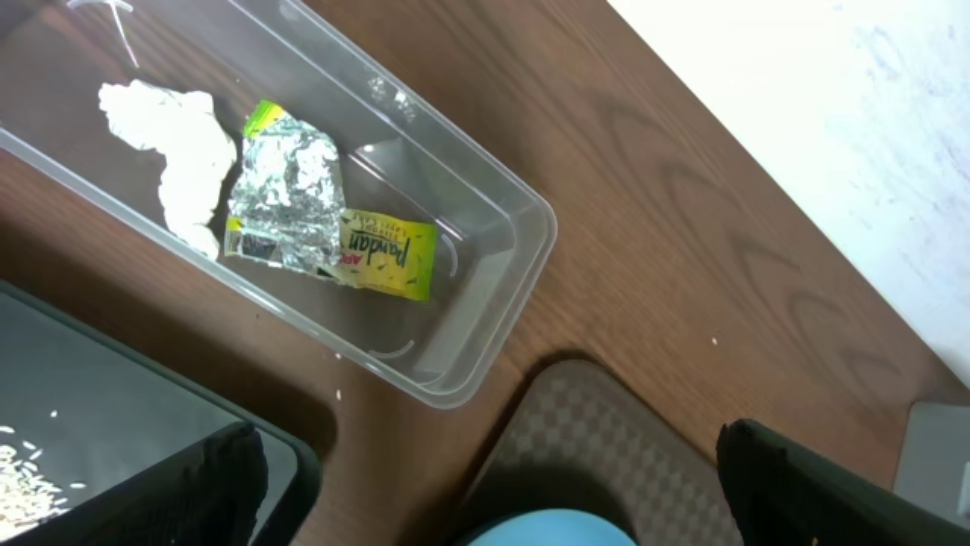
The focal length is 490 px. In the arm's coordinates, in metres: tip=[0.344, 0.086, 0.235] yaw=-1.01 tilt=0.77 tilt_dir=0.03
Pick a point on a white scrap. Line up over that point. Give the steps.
White scrap: at (159, 119)
Spot straight below the gripper: (317, 391)
Error right in the picture ≈ -0.098 m
Error up in the picture ≈ 0.150 m
Picture right, in the arm's axes = (cos(yaw), sin(yaw)) = (cos(-1.01), sin(-1.01)) = (0.532, -0.847)
Picture up, in the arm's axes = (-sin(yaw), cos(yaw)) = (0.847, 0.532)
Move = error right × picture right + error up × picture up = -0.098 × (0.532, -0.847) + 0.150 × (0.847, 0.532) = (0.075, 0.163) m
Goal = tip + move = (0.344, 0.086) + (0.075, 0.163) = (0.419, 0.249) m
Length of the move = √(0.075² + 0.163²) = 0.179 m
Already lined up (within 0.02 m)? 0.179 ≥ 0.02, so no
